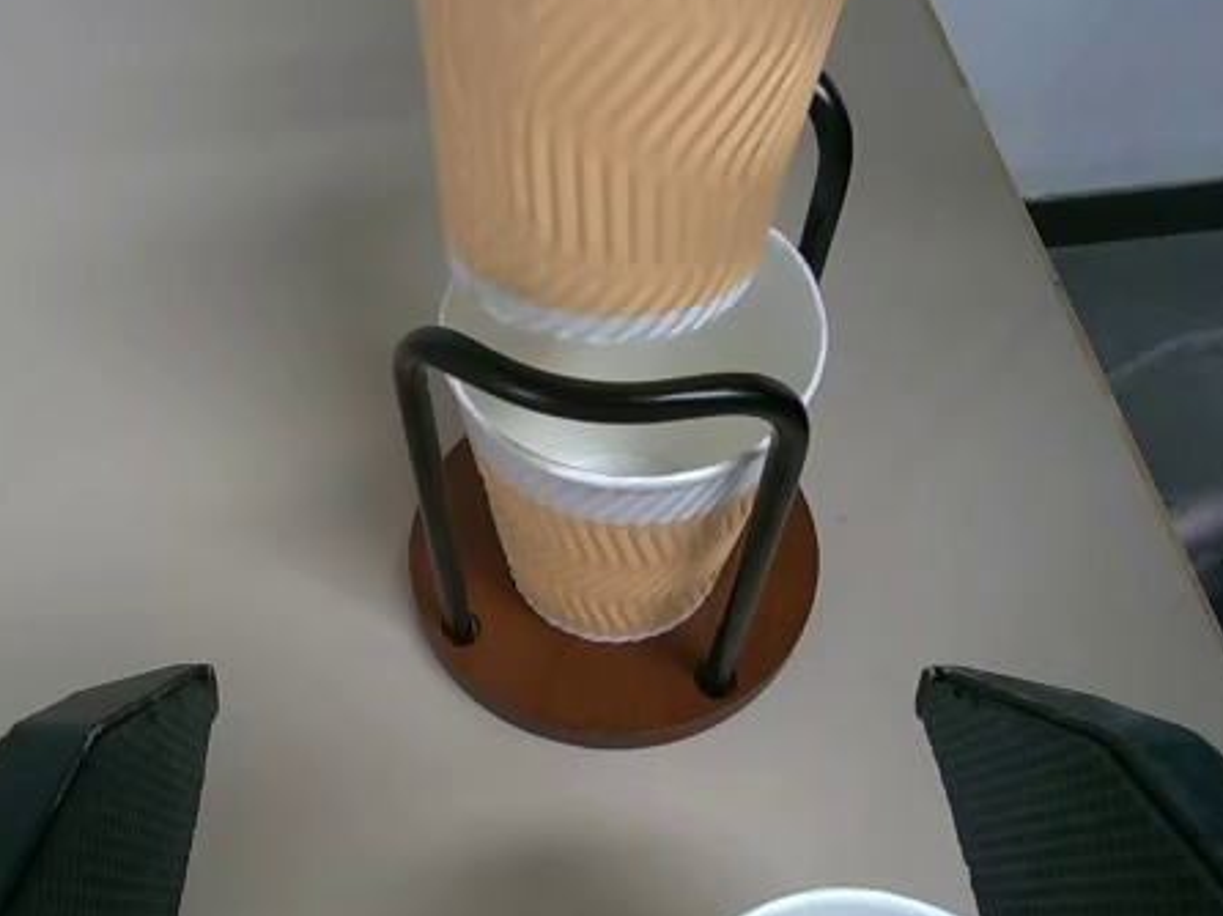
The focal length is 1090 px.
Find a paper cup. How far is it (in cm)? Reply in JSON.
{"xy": [621, 100], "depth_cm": 14.1}
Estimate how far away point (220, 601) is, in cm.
29.2
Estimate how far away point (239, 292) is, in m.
0.334
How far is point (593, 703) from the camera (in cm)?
26.7
